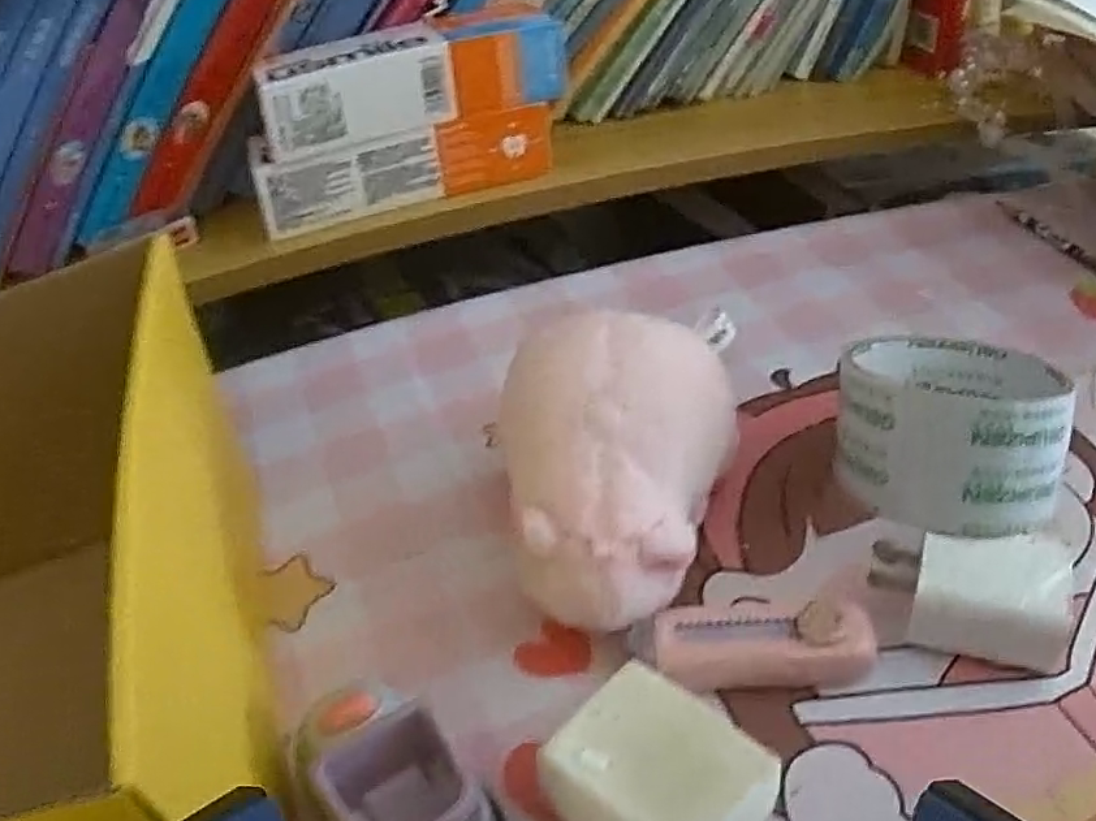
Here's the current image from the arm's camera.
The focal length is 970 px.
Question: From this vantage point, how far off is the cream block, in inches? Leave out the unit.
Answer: 9.3

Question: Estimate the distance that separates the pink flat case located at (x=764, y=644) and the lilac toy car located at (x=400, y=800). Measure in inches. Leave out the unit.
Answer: 4.6

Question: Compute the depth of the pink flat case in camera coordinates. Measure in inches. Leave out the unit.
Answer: 11.2

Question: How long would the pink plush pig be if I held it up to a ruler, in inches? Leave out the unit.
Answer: 3.9

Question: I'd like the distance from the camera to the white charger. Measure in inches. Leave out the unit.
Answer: 10.9

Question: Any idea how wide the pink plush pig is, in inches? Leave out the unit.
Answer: 2.7

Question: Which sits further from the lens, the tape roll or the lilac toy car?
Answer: tape roll

